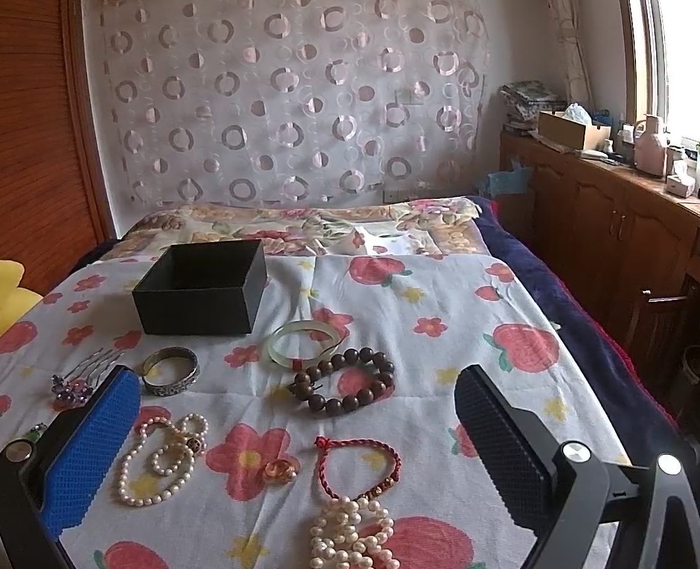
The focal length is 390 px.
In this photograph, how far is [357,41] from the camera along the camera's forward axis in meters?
1.834

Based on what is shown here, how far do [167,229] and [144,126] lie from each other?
110.2 centimetres

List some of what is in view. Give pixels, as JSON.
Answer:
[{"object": "red cord bracelet", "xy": [360, 467]}, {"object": "open black box", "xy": [200, 287]}, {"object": "jade bangle", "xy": [303, 342]}, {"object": "ring", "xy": [280, 470]}, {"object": "dark bead bracelet", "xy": [342, 381]}, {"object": "pearl necklace", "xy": [160, 458]}]

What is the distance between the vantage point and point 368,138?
211.2 cm

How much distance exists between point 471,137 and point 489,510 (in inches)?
88.16

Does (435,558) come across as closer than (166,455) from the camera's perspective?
Yes

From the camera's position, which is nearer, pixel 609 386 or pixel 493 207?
pixel 609 386

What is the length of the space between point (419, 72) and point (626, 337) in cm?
169.9

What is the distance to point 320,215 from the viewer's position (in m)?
1.492

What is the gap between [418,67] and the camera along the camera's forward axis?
1.910m

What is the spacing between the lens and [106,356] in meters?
0.350

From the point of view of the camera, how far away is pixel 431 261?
0.537 m

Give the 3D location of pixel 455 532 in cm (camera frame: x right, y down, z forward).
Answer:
(7.1, 15.6, 20.2)

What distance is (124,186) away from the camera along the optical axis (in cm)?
209.8

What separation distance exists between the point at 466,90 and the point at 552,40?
75.2cm

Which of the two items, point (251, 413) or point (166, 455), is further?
point (251, 413)

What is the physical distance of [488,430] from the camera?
9.1 cm

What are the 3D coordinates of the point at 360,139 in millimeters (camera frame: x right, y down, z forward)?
(77, -826, 2112)
